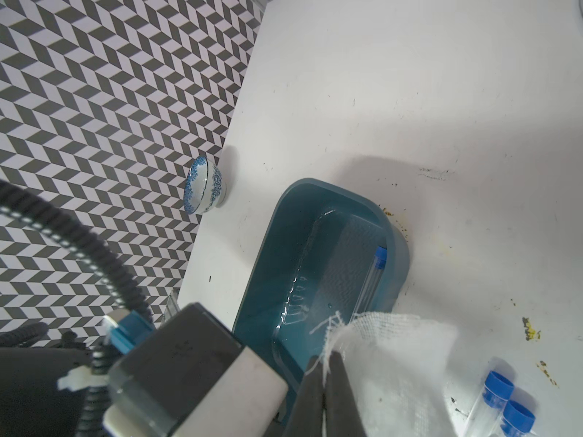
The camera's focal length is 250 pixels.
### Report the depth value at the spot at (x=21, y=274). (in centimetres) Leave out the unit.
49.4

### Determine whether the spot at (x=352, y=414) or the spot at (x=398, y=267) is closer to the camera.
spot at (x=352, y=414)

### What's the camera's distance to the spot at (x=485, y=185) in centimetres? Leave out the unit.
20.1

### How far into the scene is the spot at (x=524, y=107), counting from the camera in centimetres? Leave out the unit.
19.4

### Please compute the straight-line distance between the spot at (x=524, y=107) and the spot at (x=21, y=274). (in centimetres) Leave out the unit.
78.7

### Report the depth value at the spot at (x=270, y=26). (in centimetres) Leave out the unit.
55.9

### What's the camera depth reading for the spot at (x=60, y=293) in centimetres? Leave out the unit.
53.5

